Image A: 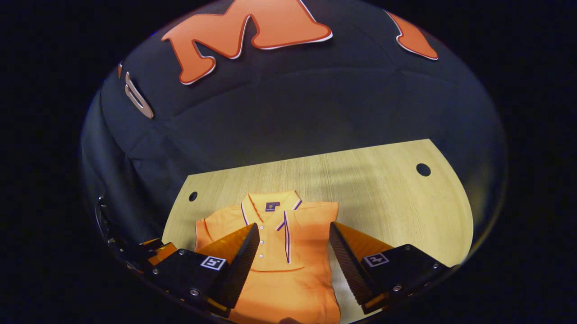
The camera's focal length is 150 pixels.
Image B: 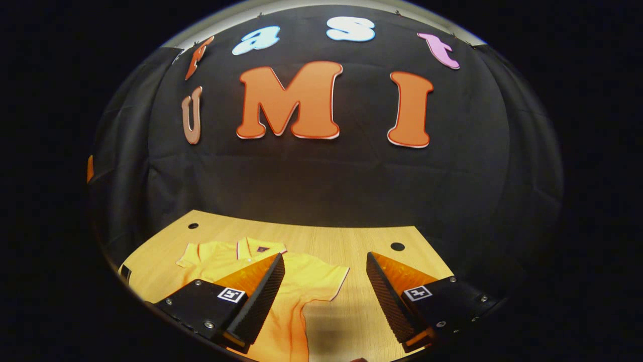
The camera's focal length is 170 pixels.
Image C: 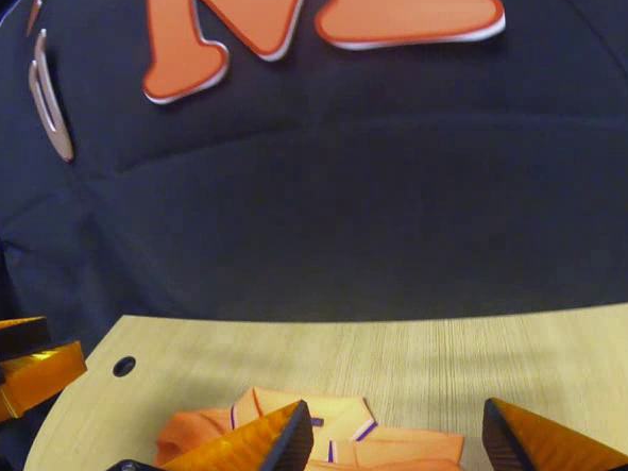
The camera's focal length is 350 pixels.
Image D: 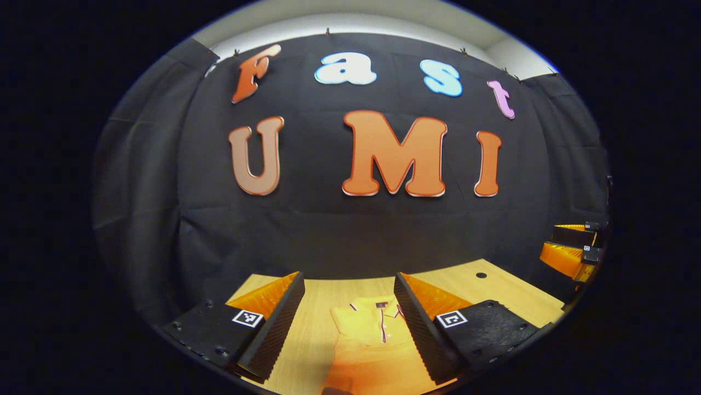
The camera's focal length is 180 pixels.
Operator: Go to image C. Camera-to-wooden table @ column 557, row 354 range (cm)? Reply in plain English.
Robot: The photo places the wooden table @ column 557, row 354 at a depth of 30.0 centimeters.
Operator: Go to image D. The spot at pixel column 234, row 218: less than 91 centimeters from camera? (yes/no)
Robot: Yes
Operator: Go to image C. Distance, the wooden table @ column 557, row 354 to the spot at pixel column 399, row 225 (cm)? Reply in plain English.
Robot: As the crow flies, the wooden table @ column 557, row 354 to the spot at pixel column 399, row 225 is 25.8 centimeters.
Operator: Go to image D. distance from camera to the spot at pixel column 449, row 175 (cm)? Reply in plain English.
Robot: Looking through the camera, the spot at pixel column 449, row 175 is about 58.4 centimeters away.
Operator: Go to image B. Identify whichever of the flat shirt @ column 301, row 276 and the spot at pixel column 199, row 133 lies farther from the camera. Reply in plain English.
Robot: Of the pair the flat shirt @ column 301, row 276 and the spot at pixel column 199, row 133, the one farther out is the spot at pixel column 199, row 133.
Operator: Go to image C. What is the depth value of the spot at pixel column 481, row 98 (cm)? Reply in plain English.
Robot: The spot at pixel column 481, row 98 has a depth from the camera of 23.5 centimeters.
